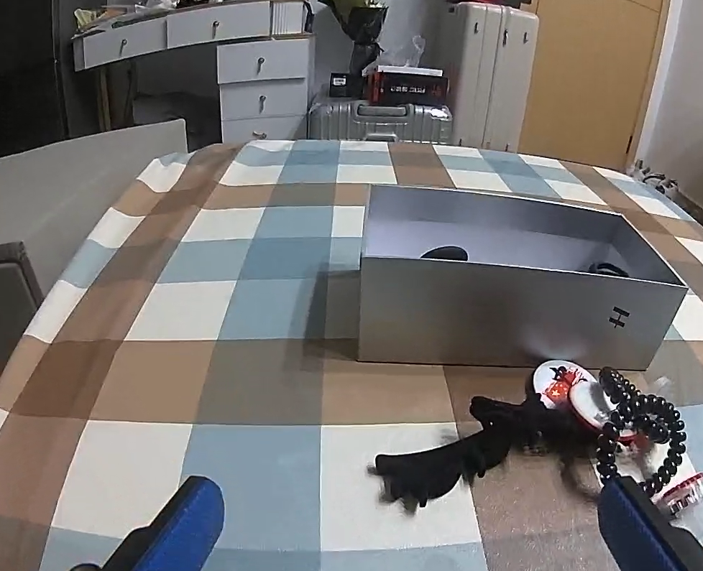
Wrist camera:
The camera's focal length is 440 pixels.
the surface at [486, 248] range from camera (centimetres): 29.5
the surface at [218, 549] / the surface at [209, 26] distance (centimetres): 167.3
the surface at [436, 323] range from camera (centimetres): 21.7
the surface at [448, 5] / the surface at [371, 463] distance (centimetres): 193.4
the surface at [218, 549]/the surface at [209, 26] closer to camera: surface at [218, 549]
farther one between the surface at [681, 460] and the surface at [448, 5]: surface at [448, 5]
the surface at [371, 463] camera depth (centimetres): 18.0
